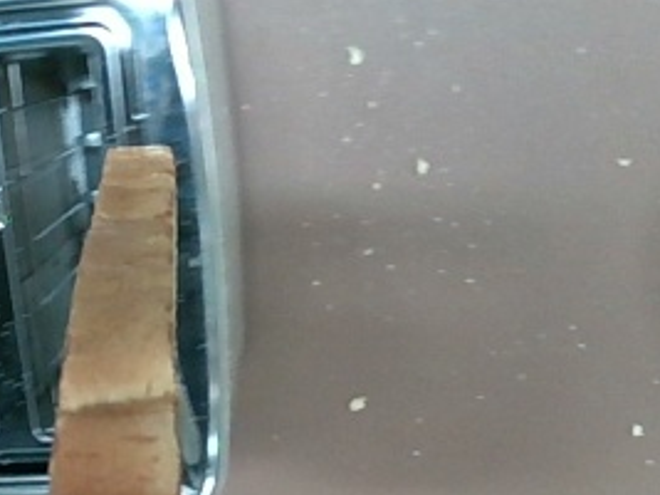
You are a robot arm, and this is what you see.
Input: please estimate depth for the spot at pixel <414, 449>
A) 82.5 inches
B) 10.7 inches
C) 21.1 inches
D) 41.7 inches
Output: C
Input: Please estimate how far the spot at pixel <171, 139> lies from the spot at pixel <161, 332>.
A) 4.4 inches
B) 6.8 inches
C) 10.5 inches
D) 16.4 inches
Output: B
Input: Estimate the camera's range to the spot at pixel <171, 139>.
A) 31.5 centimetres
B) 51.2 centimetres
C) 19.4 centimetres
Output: A
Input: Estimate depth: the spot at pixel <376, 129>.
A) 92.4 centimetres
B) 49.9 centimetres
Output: B
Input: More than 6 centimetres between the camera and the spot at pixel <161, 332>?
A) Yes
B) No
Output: A
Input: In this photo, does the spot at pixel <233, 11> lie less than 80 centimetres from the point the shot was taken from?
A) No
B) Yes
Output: B
